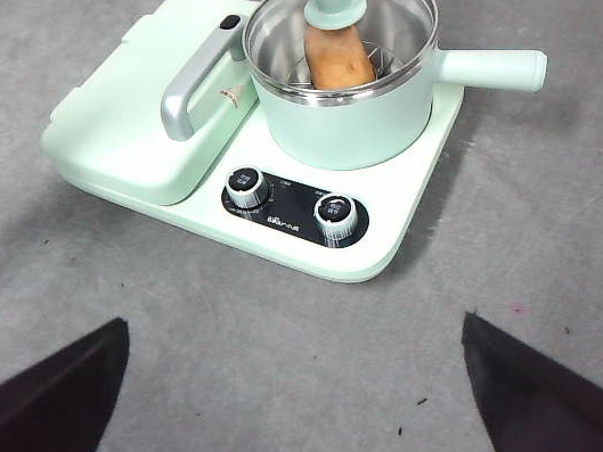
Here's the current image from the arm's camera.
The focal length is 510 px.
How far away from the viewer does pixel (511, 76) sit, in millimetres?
395 millimetres
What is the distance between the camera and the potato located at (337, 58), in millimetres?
405 millimetres
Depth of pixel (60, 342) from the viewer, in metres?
0.462 metres
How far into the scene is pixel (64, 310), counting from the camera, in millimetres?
480 millimetres
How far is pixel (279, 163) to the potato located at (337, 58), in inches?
4.2 inches
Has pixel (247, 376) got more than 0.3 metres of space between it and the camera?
yep
